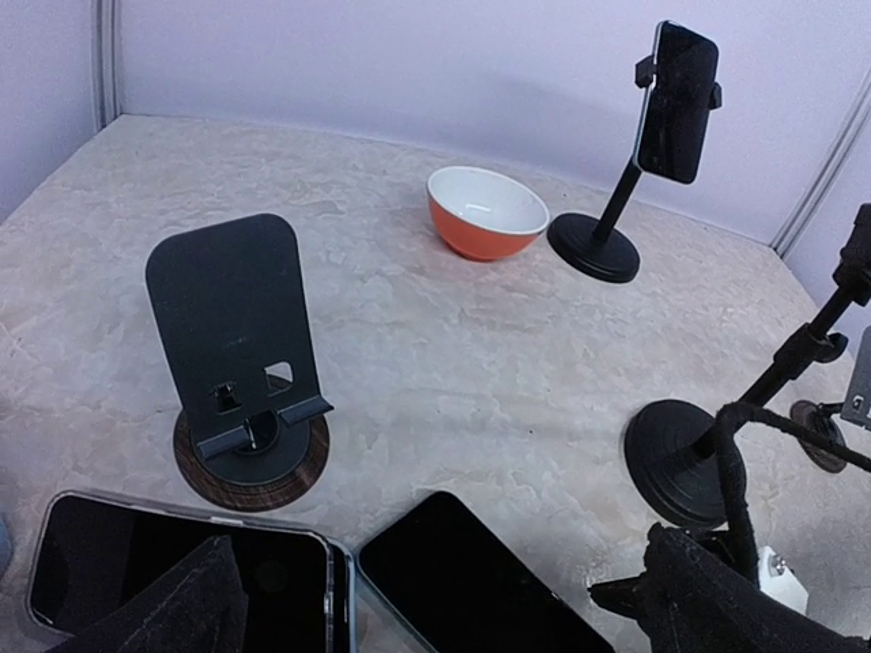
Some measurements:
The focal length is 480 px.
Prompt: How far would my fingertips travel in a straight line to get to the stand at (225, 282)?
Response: Looks like 14 centimetres.

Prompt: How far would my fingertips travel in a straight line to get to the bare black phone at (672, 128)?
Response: Looks like 41 centimetres.

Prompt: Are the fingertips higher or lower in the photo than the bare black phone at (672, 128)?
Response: The fingertips are lower in the photo.

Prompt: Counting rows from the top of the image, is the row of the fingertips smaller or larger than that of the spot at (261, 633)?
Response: The row number is smaller for the fingertips.

